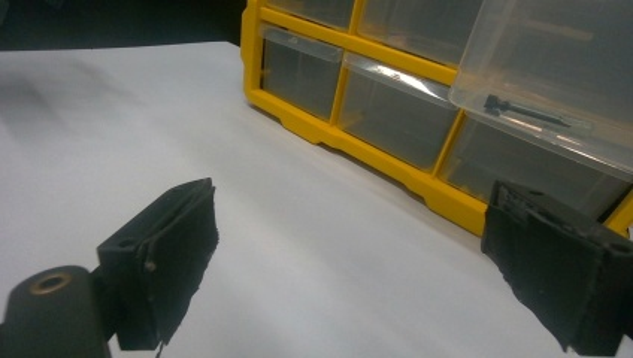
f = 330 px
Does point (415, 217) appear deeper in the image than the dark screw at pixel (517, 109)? Yes
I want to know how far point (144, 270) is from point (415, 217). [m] 0.257 meters
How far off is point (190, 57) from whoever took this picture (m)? 0.553 meters
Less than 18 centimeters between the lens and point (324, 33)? No
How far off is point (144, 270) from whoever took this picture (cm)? 6.2 centimeters
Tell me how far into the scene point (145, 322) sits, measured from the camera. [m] 0.066 meters
